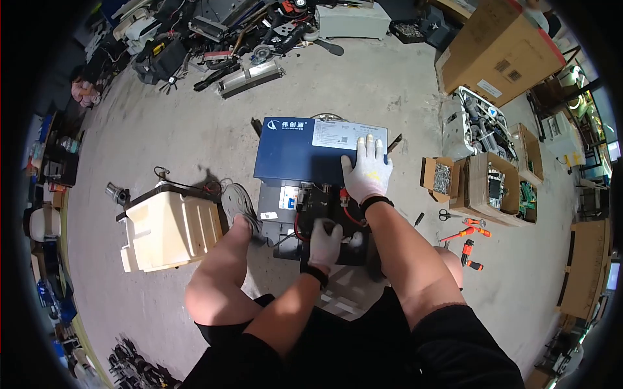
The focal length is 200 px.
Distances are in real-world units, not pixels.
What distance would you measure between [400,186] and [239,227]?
704 millimetres

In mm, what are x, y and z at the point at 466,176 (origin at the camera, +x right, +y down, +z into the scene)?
(648, -141, 728)

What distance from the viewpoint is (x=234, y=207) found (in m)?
0.747

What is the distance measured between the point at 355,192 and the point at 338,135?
0.540 feet

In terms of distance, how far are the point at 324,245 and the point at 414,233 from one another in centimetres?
22.8

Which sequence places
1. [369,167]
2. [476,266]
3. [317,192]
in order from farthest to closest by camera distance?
[476,266], [317,192], [369,167]

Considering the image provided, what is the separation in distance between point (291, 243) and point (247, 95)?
797 millimetres

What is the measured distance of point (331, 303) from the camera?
782 millimetres

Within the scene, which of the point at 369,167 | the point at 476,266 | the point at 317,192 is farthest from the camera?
the point at 476,266

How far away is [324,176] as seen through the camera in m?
0.512

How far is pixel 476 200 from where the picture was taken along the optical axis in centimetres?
65.1

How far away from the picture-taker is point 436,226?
85.8 centimetres

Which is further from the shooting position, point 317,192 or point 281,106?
point 281,106

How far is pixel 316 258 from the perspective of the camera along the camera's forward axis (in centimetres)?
46.9

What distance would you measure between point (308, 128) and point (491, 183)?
2.695ft

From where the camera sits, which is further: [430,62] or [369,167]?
[430,62]

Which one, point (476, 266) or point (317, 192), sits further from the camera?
point (476, 266)

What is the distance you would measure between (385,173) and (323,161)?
0.161m

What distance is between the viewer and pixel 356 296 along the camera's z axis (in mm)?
815

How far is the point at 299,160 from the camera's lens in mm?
503

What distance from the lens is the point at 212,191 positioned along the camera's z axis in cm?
72.5

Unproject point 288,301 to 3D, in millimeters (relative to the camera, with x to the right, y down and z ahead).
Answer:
(-71, 191, 369)

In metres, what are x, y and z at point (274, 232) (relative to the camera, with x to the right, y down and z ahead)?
(-0.178, 0.092, 0.710)
